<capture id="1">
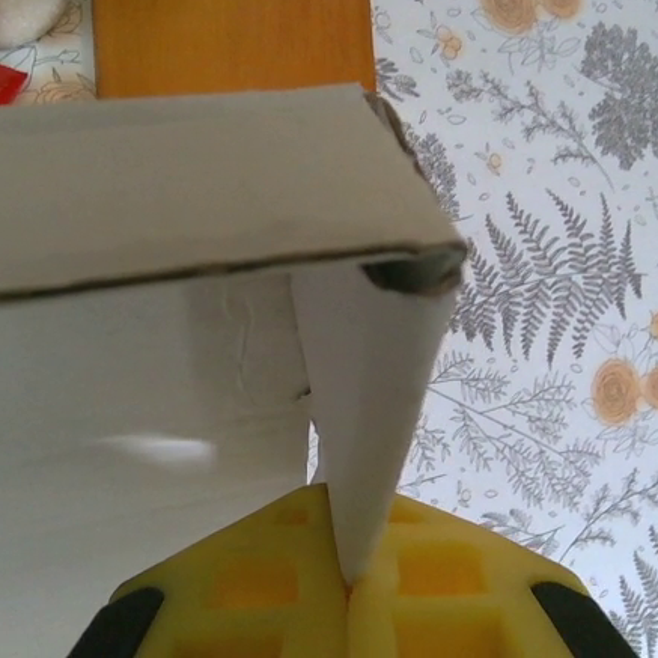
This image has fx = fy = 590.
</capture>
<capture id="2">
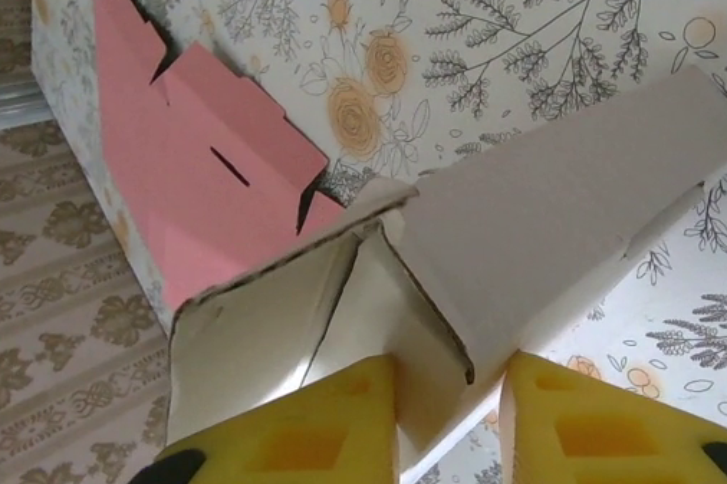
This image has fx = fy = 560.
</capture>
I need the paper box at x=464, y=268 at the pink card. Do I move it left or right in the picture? left
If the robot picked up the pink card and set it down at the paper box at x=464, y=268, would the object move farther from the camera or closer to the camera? closer
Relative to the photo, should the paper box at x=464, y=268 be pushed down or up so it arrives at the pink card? up
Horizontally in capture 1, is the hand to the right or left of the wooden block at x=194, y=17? right
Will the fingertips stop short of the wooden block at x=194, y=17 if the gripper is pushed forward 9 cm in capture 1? Yes
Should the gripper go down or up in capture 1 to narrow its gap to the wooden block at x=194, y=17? up
